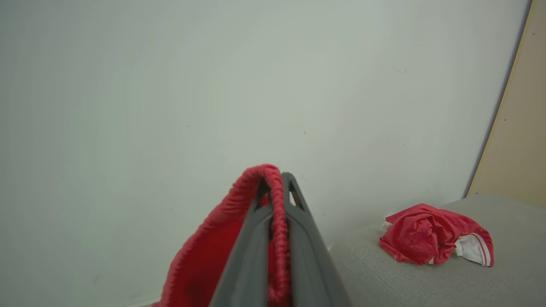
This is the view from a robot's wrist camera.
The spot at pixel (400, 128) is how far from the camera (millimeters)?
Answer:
roughly 902 millimeters
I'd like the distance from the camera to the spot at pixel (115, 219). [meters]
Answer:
roughly 0.53 meters
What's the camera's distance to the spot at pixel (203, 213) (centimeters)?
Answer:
roughly 63 centimeters
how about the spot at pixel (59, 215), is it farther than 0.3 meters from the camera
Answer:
yes
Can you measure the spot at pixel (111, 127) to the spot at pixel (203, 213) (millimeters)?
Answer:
roughly 324 millimeters
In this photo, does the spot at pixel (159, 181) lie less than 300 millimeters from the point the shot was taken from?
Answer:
no
